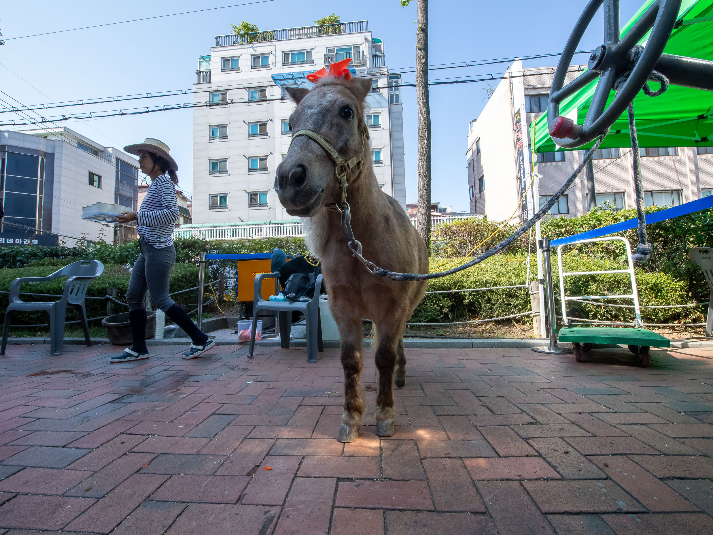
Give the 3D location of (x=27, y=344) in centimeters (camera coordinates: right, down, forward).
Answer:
(-474, 110, 511)

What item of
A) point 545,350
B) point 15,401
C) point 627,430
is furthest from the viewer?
point 545,350

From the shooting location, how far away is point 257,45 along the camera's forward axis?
3156 cm

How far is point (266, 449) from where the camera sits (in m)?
1.93

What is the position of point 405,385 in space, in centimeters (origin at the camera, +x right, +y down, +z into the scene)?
(43, 104, 321)

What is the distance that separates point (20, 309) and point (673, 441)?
6342mm

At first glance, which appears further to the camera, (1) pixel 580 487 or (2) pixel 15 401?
(2) pixel 15 401

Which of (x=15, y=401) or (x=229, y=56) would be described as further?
(x=229, y=56)

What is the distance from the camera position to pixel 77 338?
5.22 metres

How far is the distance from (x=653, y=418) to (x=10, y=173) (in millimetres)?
43965

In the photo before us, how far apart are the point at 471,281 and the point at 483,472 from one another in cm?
478

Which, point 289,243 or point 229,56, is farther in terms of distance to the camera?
point 229,56

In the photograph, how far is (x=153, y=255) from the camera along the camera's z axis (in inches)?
155

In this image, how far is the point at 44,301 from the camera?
236 inches

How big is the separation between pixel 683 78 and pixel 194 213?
31.2m

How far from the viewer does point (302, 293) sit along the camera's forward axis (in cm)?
455

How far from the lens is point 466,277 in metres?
6.33

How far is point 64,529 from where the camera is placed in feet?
4.20

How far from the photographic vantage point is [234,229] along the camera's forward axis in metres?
22.0

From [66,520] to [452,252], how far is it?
36.8 ft

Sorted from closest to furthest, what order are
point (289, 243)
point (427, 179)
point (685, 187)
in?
point (427, 179)
point (289, 243)
point (685, 187)

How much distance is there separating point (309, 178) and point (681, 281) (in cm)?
678

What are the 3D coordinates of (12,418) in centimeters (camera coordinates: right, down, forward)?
(-229, 100, 235)
